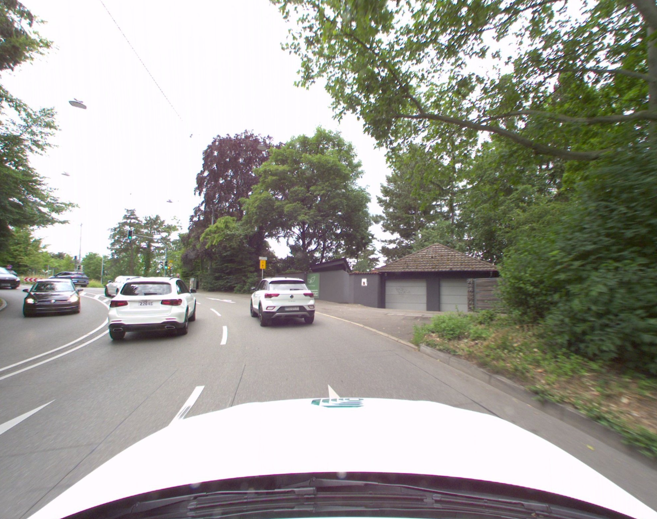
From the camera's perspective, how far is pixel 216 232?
29.5 metres

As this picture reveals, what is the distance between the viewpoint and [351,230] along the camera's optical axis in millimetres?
26941

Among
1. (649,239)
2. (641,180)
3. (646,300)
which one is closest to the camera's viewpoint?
(646,300)

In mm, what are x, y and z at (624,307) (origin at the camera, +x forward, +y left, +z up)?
(3745, -3509, -557)

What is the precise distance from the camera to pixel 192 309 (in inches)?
411

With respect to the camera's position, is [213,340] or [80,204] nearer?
[213,340]

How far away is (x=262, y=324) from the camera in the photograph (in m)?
9.83

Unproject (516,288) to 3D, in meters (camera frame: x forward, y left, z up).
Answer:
(6.56, -3.87, -0.59)

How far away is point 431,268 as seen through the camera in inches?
740

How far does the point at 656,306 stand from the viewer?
323 cm

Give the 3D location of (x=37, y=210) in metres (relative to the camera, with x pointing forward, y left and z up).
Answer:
(17.08, 15.10, 2.45)

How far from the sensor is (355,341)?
764 cm

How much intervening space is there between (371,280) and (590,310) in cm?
1543

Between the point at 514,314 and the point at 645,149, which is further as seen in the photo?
the point at 514,314

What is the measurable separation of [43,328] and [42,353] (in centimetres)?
466

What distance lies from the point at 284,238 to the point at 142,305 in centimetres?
3265

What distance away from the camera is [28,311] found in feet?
48.1

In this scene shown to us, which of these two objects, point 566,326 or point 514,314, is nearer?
point 566,326

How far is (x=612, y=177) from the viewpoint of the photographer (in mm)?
4173

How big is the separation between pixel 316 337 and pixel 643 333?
6.12m

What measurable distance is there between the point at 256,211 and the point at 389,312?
1243 centimetres

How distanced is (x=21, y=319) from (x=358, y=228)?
19.5m

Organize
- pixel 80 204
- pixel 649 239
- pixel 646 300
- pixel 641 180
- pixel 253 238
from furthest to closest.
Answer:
pixel 253 238, pixel 80 204, pixel 641 180, pixel 649 239, pixel 646 300
